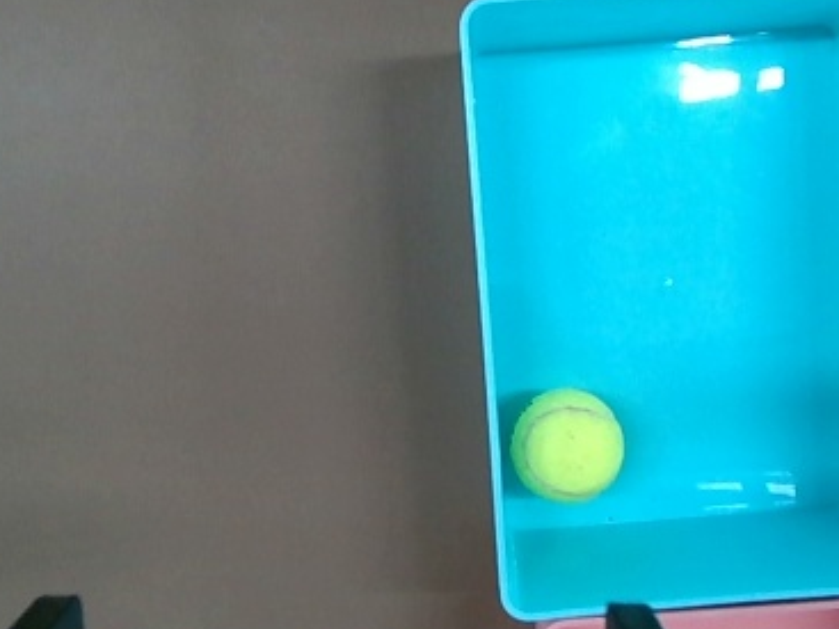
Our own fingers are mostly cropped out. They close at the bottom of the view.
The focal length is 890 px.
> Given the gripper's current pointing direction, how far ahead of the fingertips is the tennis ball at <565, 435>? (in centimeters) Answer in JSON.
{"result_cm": 33}
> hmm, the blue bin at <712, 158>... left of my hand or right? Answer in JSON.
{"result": "right"}
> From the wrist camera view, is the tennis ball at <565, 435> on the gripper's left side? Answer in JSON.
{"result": false}
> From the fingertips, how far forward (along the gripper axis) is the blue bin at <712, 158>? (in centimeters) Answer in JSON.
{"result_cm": 38}
